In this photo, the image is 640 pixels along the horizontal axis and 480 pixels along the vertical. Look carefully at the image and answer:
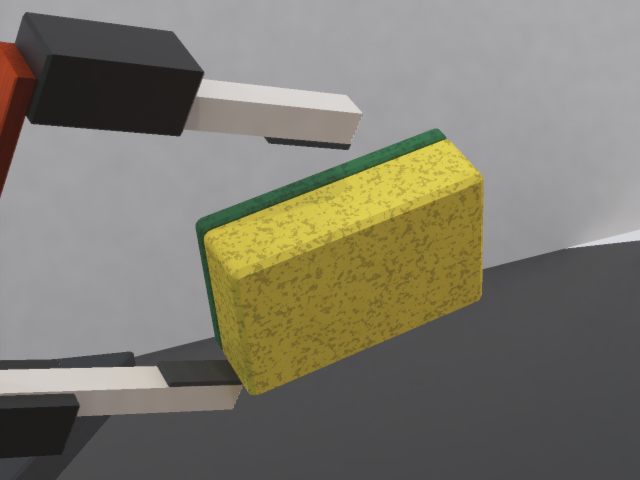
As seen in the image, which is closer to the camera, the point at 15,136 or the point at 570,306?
the point at 15,136

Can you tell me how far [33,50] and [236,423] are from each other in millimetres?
3081

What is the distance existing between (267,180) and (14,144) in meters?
3.774

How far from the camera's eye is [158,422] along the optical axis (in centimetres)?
350.1

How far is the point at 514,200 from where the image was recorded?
441.5 centimetres

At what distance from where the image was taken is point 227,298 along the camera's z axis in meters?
0.446

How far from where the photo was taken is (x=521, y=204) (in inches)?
174.24

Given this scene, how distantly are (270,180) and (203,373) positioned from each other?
12.074 feet

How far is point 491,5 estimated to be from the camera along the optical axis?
428.2 cm

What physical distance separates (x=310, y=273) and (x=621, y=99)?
13.700 feet

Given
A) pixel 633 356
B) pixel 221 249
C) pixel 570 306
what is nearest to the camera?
pixel 221 249

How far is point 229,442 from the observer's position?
3283 mm

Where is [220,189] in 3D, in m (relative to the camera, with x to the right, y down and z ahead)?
(-0.292, -0.148, 4.098)

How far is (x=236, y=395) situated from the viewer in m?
0.480

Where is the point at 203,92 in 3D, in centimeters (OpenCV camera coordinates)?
(-3.3, -4.2, 39.7)

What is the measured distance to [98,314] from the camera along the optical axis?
4041 mm

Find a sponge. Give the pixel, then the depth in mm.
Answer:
(343, 259), 448 mm
